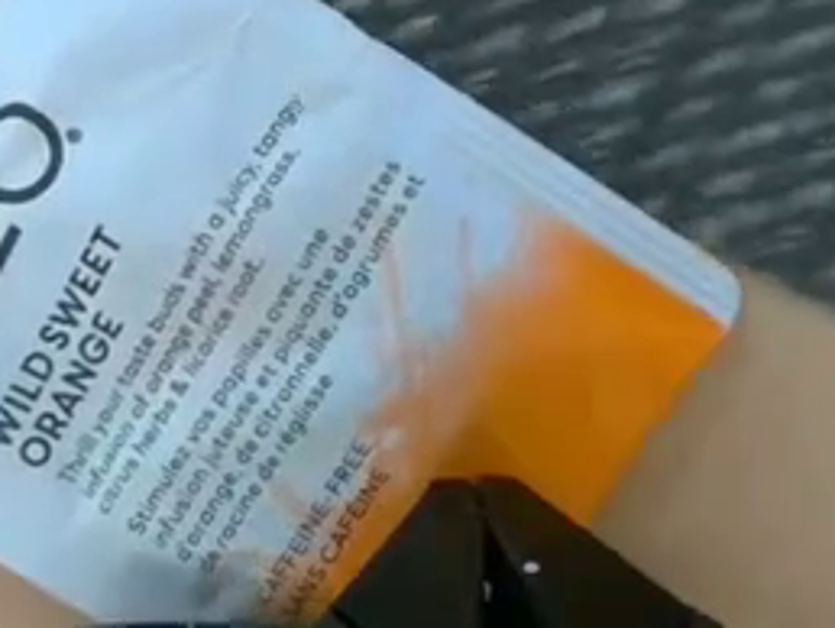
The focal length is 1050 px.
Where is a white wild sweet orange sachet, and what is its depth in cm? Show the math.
Pixel: (241, 312)
Opposite edges: (70, 604), (423, 69)
Apparent size = √((423 − 70)² + (604 − 69)²) = 641 px
Actual size ≈ 6.9 cm
Depth = focal length × actual size / apparent size = 1050 × 6.9 / 641 = 11.3 cm
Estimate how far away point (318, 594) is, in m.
0.115
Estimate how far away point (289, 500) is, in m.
0.113
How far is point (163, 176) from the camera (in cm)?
11.0
